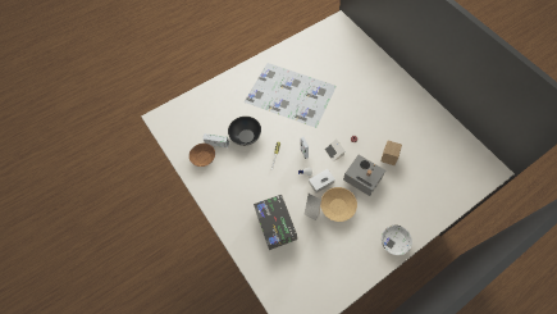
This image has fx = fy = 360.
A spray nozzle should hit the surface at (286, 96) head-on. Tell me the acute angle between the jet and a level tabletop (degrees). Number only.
90
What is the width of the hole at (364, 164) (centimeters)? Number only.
3.4
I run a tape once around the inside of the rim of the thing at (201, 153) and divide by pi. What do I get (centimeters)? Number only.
8.9
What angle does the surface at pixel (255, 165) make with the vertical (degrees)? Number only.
90
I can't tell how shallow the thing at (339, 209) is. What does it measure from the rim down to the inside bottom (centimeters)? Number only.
2.7
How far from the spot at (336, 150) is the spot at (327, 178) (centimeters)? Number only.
11.2
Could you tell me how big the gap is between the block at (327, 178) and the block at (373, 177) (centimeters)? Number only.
3.1
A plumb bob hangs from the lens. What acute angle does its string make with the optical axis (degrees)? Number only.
28
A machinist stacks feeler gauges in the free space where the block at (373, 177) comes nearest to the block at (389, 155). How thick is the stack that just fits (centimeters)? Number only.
4.6
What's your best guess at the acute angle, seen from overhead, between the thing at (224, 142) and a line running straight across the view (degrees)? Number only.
11
